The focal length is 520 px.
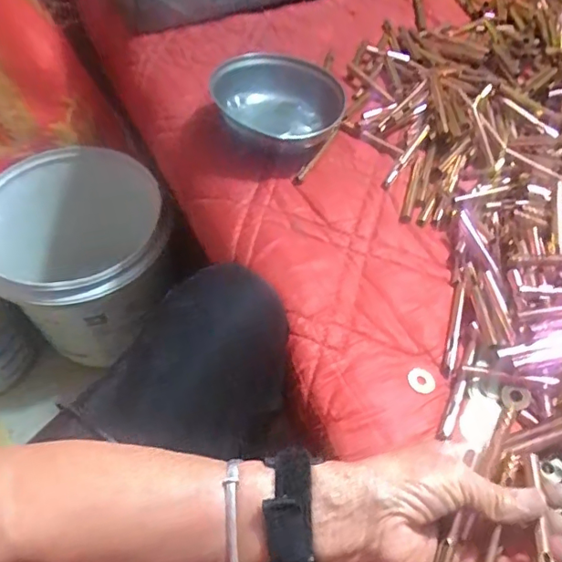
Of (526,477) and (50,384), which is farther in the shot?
(50,384)

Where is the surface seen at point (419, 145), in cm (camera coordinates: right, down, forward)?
(14.7, -14.4, 54.9)

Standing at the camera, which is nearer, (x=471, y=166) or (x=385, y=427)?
(x=385, y=427)

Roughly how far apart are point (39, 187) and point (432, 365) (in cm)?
69.7

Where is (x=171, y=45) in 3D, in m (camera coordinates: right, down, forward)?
(-0.151, -0.323, 0.706)

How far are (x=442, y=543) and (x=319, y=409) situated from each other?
0.402 feet

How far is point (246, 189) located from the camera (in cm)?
51.8

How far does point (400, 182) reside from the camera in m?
0.528

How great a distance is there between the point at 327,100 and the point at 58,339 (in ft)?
1.870

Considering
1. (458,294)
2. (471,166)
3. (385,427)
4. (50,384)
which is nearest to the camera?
(385,427)

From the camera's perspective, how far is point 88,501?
0.282 metres

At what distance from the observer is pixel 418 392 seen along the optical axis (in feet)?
1.322

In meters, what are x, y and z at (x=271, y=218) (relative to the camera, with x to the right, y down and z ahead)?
(-0.009, -0.060, 0.495)

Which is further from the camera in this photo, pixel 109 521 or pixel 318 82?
pixel 318 82

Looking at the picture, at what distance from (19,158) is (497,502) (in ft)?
2.606

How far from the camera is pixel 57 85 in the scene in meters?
0.813

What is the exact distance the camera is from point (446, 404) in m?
0.396

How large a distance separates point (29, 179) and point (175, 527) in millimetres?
696

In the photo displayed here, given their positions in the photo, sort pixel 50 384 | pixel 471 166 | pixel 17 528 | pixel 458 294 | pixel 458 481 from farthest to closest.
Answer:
pixel 50 384 > pixel 471 166 > pixel 458 294 > pixel 458 481 > pixel 17 528

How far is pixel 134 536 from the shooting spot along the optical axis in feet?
0.925

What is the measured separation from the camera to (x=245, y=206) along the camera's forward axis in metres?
0.506

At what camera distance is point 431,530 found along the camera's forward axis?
1.055 ft

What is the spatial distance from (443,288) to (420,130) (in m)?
0.193
